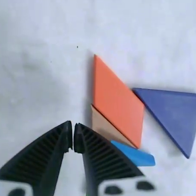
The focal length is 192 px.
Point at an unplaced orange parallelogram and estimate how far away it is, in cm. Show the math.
Position in the image: (117, 103)
Edges: (103, 115), (129, 89)
Apparent size = sqrt((129 - 103)^2 + (115 - 89)^2) = 37 px
Actual size ≈ 2.5 cm
Distance from the camera = focal length * actual size / apparent size = 192 * 2.5 / 37 = 13.0 cm
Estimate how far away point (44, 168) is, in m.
0.088
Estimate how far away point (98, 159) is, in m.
0.093
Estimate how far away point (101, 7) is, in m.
0.121
